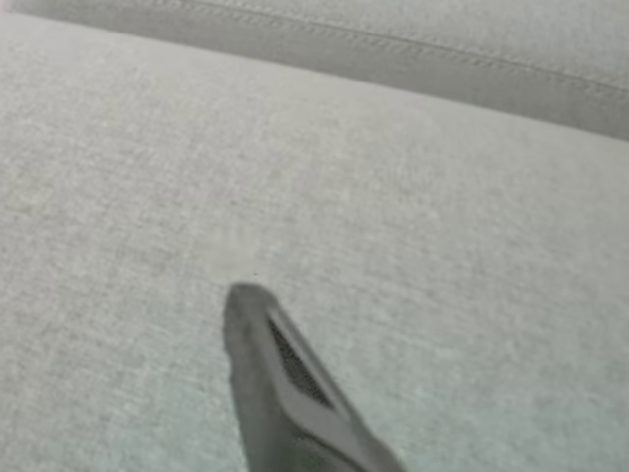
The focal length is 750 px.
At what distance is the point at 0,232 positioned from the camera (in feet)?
0.541

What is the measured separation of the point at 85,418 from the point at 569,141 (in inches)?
9.35

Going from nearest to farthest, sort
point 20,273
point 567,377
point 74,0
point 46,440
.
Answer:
point 46,440 < point 20,273 < point 567,377 < point 74,0

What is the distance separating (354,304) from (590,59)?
388 millimetres

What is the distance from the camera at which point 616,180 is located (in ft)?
0.941

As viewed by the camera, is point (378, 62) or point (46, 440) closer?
point (46, 440)

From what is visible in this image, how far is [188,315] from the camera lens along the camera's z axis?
16.0 cm

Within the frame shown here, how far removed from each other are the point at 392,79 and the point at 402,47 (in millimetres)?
20

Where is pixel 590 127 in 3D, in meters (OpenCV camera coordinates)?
(0.155, -0.063, 0.512)

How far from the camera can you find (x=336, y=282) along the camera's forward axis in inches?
7.28

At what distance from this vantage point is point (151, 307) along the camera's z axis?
0.159 metres

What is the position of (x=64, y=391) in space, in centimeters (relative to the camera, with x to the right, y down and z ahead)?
(-4.5, 2.9, 13.4)

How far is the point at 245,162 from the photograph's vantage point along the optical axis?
223 millimetres

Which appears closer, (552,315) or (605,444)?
(605,444)

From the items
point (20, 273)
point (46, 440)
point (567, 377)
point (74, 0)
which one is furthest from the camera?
point (74, 0)

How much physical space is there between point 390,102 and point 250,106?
0.066 metres

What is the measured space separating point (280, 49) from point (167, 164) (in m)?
0.313

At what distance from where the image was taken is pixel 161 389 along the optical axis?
0.464ft

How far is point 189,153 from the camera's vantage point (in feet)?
0.721

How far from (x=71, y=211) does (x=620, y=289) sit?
0.138 meters

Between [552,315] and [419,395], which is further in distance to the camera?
[552,315]

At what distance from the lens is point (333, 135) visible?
25.8 centimetres

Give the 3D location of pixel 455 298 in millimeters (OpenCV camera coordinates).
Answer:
(31, 15, 192)
